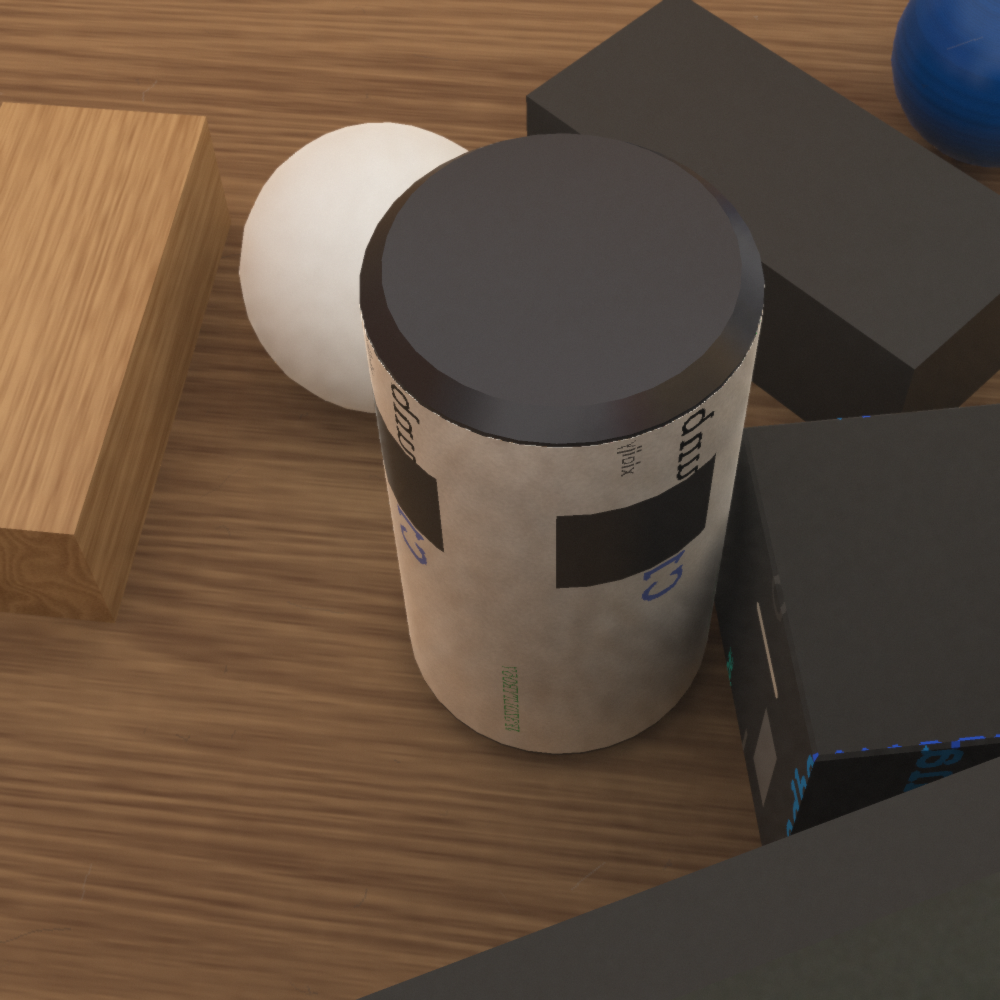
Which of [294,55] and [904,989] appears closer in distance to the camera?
[904,989]

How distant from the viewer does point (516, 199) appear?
26.9 centimetres

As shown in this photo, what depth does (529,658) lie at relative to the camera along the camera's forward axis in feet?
1.005

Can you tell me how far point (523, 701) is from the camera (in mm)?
322

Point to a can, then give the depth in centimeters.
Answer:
[560,427], 24.6 centimeters

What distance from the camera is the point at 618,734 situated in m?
0.339

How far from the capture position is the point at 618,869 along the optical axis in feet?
1.090

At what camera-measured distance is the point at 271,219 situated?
355 millimetres

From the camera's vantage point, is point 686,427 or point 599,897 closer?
point 686,427

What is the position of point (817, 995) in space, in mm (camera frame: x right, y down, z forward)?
(33, 52, 169)

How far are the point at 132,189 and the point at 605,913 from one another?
0.914ft

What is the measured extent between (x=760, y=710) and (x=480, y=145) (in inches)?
7.72

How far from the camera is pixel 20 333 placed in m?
0.365

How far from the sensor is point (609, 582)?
0.284 metres

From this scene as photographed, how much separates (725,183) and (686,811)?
14.5 cm

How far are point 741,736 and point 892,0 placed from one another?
243 millimetres

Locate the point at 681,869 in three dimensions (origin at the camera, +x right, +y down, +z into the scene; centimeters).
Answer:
(3.7, 7.6, 33.2)

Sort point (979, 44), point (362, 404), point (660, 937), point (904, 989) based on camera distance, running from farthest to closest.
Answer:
point (979, 44), point (362, 404), point (904, 989), point (660, 937)
